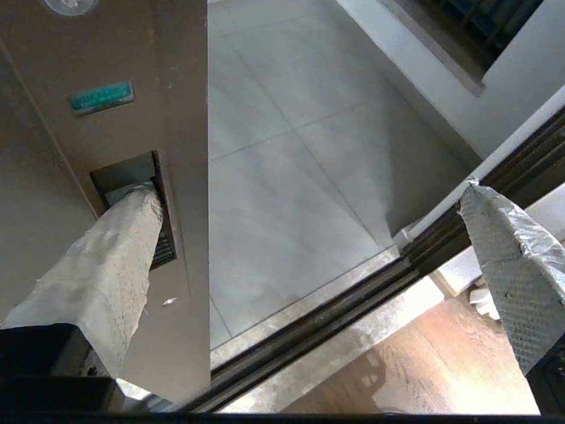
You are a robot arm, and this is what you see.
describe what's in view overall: A brown sliding door panel with a recessed handle is on the left, and one of the tape-wrapped gripper fingers reaches into the recess. A dark track runs diagonally along the threshold. Pale grey tiles are on one side of it and wood-look flooring is on the other.
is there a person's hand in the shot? no, none visible
Say the depth of the surface at (461, 325). 122.2 centimeters
i need the depth for the floor track at (314, 329) 112.5 centimeters
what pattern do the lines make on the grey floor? a grid of tile joints
Compute the depth of the surface at (472, 57) in camera coordinates. 145.1 centimeters
Which of these is closer to the viewer: the surface at (231, 307) or the surface at (258, 145)? the surface at (231, 307)
